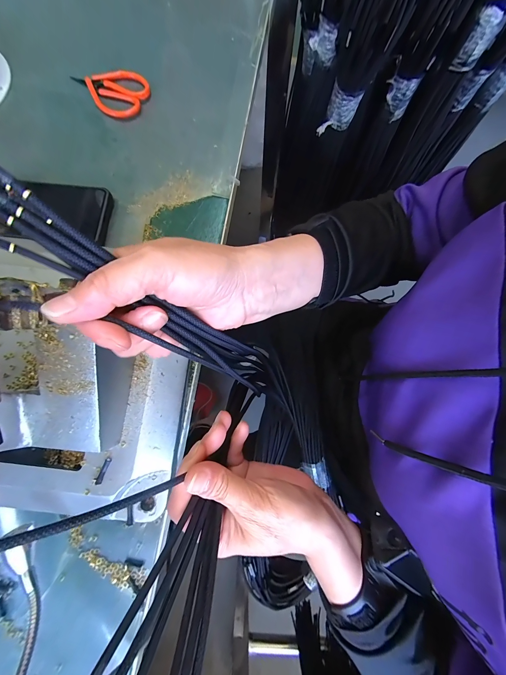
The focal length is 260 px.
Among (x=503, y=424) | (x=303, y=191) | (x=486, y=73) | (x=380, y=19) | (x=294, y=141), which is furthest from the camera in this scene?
(x=303, y=191)

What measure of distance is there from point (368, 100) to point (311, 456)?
55.9 cm

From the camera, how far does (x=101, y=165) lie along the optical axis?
13.16 inches

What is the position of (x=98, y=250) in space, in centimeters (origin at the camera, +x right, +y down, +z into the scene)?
(-7.8, -4.4, 13.0)

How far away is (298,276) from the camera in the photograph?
19.0 centimetres

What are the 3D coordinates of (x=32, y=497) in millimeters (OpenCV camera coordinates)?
(-206, 150, 239)

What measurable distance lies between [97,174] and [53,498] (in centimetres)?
37.3

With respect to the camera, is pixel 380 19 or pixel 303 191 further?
pixel 303 191

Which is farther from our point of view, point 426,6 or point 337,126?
point 337,126

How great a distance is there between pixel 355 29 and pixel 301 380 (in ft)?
1.32

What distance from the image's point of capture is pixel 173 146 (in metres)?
0.34

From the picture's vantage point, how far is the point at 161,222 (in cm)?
32.0

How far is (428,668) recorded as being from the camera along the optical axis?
19.0 centimetres

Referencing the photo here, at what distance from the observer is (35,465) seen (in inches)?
9.31

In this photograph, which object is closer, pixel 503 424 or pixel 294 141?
pixel 503 424

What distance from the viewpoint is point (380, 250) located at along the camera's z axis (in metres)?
0.22

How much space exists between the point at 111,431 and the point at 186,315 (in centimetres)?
16.5

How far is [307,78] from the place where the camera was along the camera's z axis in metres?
0.40

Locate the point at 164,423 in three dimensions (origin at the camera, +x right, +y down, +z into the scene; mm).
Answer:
(-87, 85, 252)

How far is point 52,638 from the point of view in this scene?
24.0 cm

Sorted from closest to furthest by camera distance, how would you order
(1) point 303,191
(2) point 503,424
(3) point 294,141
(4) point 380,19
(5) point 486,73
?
(2) point 503,424 < (4) point 380,19 < (5) point 486,73 < (3) point 294,141 < (1) point 303,191

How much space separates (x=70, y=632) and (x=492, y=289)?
448 mm

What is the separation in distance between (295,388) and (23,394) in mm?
320
